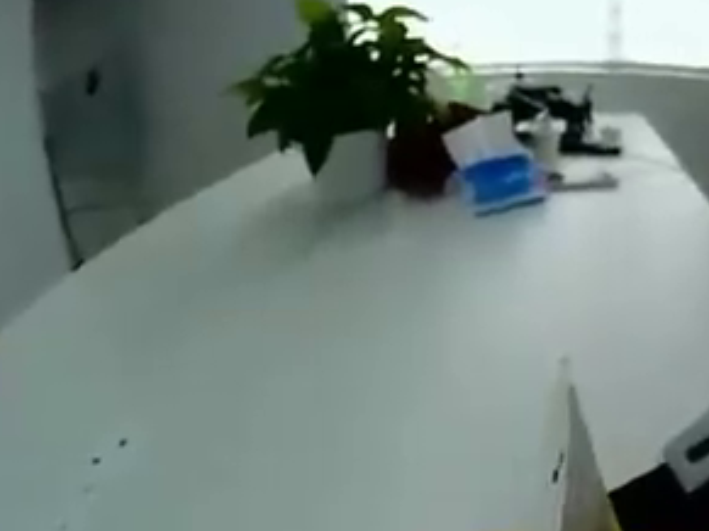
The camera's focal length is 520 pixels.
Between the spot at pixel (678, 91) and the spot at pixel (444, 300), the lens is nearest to the spot at pixel (444, 300).
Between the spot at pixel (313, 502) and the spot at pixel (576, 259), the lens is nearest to the spot at pixel (313, 502).
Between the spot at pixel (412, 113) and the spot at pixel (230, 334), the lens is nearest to the spot at pixel (230, 334).
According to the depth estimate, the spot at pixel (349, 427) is 37.6 centimetres from the camera.
